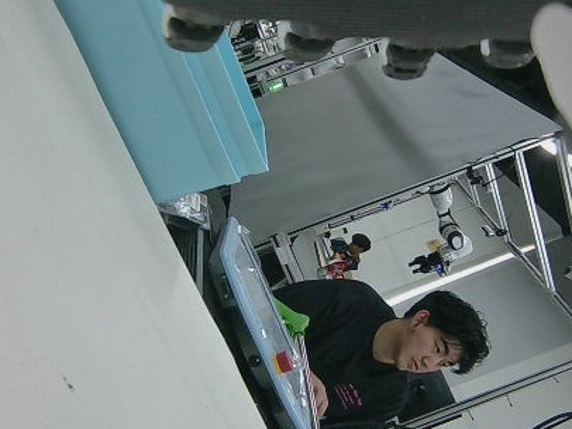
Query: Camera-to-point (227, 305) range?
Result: About 86.3 cm
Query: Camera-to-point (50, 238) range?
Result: About 42.9 cm
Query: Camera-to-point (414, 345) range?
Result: About 181.9 cm
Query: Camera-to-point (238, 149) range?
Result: About 67.2 cm
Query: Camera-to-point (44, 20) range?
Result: About 56.4 cm
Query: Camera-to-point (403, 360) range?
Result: About 184.2 cm
